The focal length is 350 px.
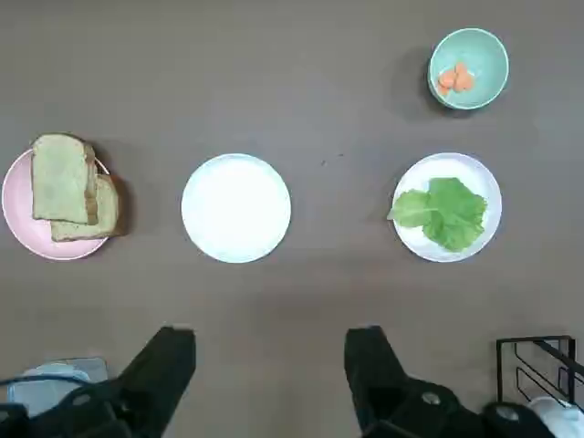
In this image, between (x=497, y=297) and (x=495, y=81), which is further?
(x=497, y=297)

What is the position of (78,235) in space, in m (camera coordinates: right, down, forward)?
(-0.363, 0.022, 0.587)

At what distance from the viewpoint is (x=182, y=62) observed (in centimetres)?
59.5

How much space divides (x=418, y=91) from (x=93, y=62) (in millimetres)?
555

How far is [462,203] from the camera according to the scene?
23.55 inches

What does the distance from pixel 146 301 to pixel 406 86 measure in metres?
0.590

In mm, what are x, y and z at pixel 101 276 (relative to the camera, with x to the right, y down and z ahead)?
(-347, 98, 631)

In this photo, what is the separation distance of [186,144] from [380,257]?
0.390 metres

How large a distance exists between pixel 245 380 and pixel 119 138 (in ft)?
1.596

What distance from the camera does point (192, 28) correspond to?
1.933 feet

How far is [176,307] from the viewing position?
2.078 ft

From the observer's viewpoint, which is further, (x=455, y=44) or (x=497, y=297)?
(x=497, y=297)

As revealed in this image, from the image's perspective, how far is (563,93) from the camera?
23.13 inches

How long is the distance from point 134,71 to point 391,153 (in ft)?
1.507

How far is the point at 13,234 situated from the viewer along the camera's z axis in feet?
2.056

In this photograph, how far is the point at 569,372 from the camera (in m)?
0.609

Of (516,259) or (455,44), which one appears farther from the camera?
(516,259)

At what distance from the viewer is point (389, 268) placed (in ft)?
2.034

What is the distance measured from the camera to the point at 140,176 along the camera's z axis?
614 mm

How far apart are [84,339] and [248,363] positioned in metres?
0.305

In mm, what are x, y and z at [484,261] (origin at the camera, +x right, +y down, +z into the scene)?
(333, 68, 617)
